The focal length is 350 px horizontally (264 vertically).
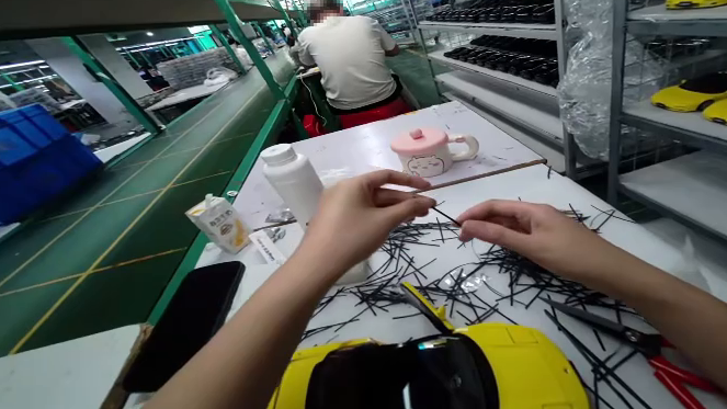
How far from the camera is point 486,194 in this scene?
0.53 metres

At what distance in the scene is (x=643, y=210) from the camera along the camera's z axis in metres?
0.94

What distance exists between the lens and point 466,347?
0.31 m

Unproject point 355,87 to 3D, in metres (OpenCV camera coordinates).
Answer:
(-0.038, -0.759, 1.604)

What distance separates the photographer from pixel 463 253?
440 millimetres

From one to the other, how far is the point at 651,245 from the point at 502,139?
0.71 m

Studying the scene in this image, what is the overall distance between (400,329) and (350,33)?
5.096ft

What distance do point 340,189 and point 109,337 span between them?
0.43 m

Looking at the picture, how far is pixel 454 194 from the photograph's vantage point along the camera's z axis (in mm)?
556

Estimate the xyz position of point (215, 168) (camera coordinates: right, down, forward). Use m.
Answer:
(-0.437, -0.143, 1.039)

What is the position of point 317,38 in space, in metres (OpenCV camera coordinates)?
(-0.218, -1.015, 1.455)

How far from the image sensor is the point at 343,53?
1460mm

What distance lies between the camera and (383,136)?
0.86 metres

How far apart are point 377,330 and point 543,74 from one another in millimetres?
1397

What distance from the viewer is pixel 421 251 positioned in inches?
18.30

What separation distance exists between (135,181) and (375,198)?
3.644 ft

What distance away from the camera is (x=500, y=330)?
31.7 cm
